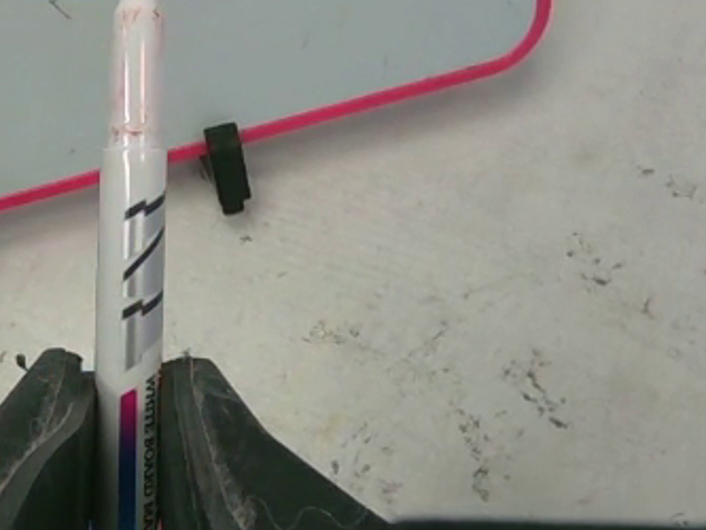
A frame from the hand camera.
(1) please estimate depth for the spot at pixel 361,232
(in cm)
Solution: 38.3 centimetres
(2) I'd like to know how much farther the spot at pixel 138,497 is than the spot at pixel 217,444 from where the camera is. (in cm)
Solution: 2.4 centimetres
(3) How far off is the spot at pixel 671,177 from whoever took this picture? (in cm)
Solution: 40.2 centimetres
(4) How far apart are the spot at pixel 361,232 and the spot at pixel 429,41 in real space, point to point? (in cm)
Solution: 7.9 centimetres
(5) For this image, determine the depth of the spot at pixel 429,41. (in cm)
Solution: 37.2 centimetres
(6) Judging from the image, how far is the spot at pixel 217,444 from the spot at pixel 702,497? (in cm)
Solution: 29.0 centimetres
(7) Estimate depth: the spot at pixel 702,497. (in cm)
Solution: 35.0 centimetres
(8) Give me the depth of the spot at pixel 535,363. (in cm)
Solution: 36.5 centimetres
